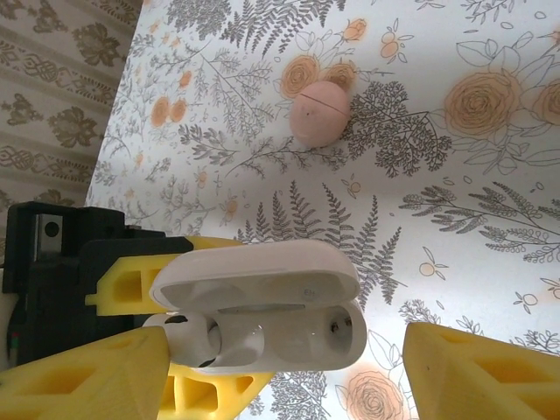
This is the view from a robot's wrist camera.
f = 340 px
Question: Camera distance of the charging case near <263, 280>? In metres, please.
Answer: 0.090 m.

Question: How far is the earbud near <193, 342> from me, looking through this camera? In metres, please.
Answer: 0.098 m.

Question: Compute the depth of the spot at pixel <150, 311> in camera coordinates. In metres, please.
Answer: 0.121 m.

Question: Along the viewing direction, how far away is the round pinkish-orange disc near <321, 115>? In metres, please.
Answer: 0.247 m.

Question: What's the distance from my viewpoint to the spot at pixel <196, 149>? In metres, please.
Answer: 0.369 m.

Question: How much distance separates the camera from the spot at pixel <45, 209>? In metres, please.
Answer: 0.138 m.

